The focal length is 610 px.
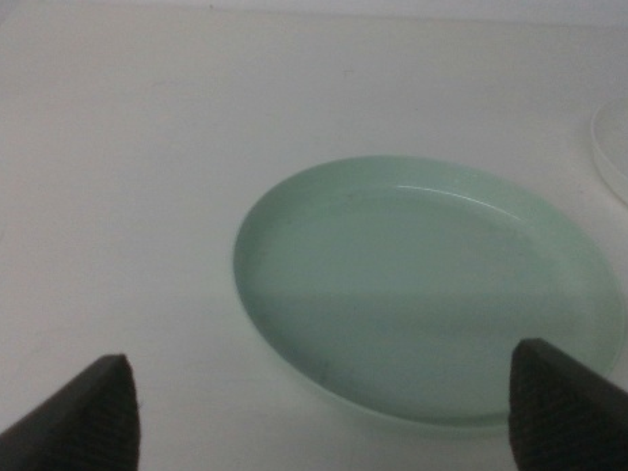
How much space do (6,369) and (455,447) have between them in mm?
184

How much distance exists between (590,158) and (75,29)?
1.405 feet

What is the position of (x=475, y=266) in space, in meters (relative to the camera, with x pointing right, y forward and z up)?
(0.084, 0.318, -0.016)

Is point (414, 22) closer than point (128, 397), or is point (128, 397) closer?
point (128, 397)

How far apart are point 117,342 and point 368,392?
0.362 ft

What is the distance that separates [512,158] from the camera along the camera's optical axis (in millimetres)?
408

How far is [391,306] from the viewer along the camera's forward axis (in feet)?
0.958

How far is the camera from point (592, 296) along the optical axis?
294mm

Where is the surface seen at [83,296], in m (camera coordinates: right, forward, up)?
(-0.108, 0.288, -0.029)

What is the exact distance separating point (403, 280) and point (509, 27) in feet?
1.302

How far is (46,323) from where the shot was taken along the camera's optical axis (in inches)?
10.79

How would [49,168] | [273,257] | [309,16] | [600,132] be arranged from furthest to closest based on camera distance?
[309,16] > [600,132] > [49,168] > [273,257]

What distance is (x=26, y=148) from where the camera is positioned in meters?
0.383

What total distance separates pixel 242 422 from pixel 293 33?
0.408m

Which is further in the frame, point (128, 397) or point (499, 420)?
point (499, 420)

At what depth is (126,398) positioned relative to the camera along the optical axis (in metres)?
0.109

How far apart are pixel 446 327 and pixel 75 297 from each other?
0.568ft

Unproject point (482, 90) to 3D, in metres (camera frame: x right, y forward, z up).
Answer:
(0.133, 0.488, 0.115)

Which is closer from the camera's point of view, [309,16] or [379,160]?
[379,160]

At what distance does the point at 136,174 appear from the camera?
0.368m

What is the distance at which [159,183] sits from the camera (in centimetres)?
36.2

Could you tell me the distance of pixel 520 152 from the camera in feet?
1.360

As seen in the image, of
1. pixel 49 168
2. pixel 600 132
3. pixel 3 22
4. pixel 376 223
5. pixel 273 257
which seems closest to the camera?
pixel 273 257
